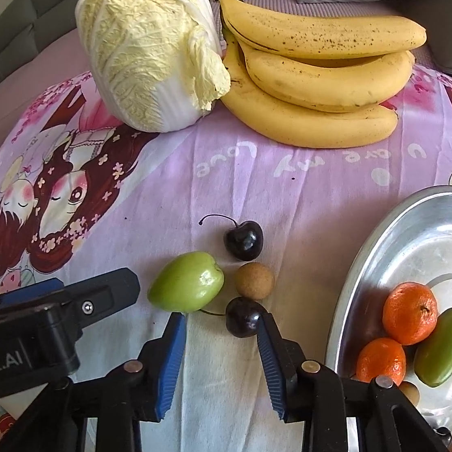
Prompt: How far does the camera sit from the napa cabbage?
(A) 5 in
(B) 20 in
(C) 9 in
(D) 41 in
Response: (A) 5 in

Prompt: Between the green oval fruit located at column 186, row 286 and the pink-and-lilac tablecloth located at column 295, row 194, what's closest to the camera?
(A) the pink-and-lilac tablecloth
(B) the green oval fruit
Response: (B) the green oval fruit

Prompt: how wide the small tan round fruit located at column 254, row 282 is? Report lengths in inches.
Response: 1 in.

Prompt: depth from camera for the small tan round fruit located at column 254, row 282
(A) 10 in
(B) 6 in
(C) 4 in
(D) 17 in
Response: (B) 6 in

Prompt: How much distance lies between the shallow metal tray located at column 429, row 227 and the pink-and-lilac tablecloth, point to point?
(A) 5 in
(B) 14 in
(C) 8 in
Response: (A) 5 in

